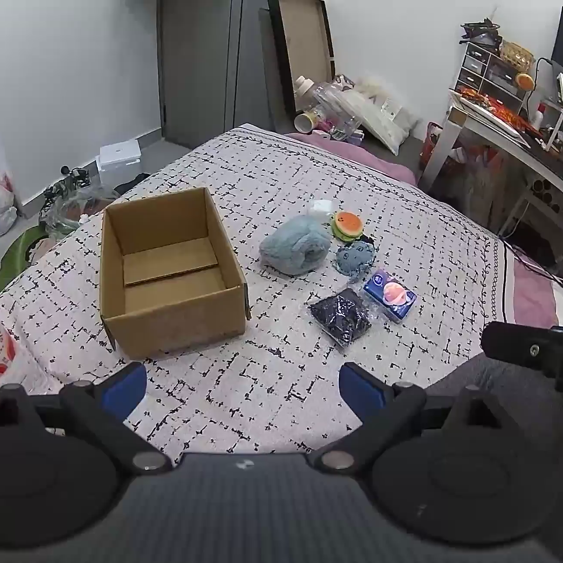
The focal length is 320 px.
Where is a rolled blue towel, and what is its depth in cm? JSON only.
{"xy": [295, 250], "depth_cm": 41.6}
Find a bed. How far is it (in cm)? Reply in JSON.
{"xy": [399, 225], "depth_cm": 54.4}
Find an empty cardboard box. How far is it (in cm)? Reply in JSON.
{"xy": [172, 273], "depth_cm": 44.7}
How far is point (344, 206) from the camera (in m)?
0.576
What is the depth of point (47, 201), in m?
1.124
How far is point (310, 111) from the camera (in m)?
0.847
